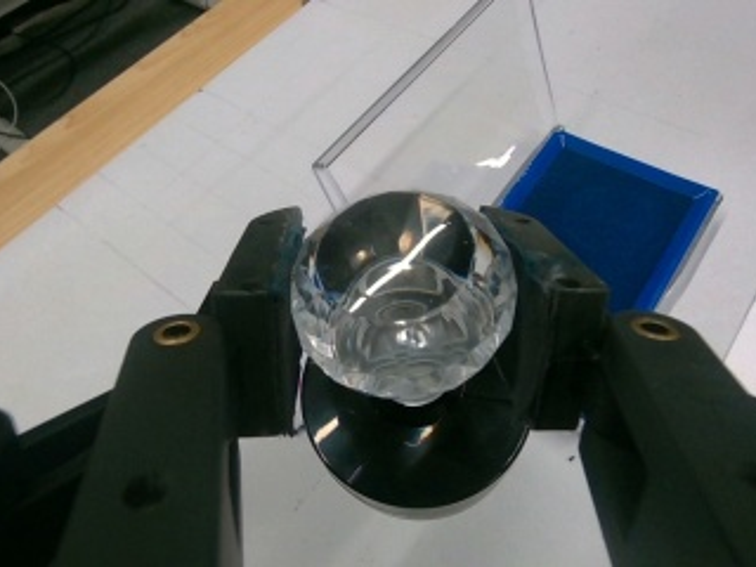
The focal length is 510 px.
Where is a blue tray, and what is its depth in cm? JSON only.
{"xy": [627, 211], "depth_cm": 24.1}
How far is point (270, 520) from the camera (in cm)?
20.4
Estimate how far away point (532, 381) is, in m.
0.09
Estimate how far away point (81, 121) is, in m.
0.38
